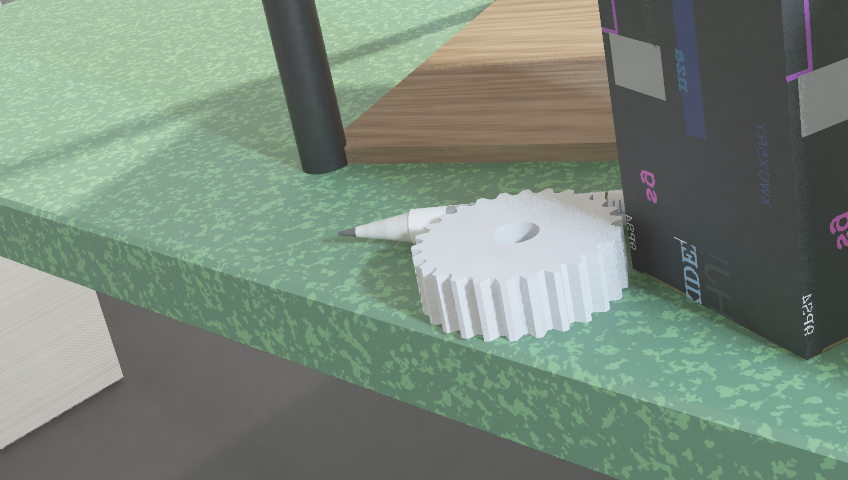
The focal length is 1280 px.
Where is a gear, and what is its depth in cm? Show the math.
Pixel: (521, 264)
Edges: (417, 280), (625, 250)
Apparent span = √((625 - 417)² + (280 - 250)²) = 210 px
Physical span ≈ 5.5 cm
Distance = focal length · physical span / apparent span = 1280 · 5.5 / 210 = 33.5 cm
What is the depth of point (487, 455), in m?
1.34
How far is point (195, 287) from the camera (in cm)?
42.0
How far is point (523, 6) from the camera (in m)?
0.59
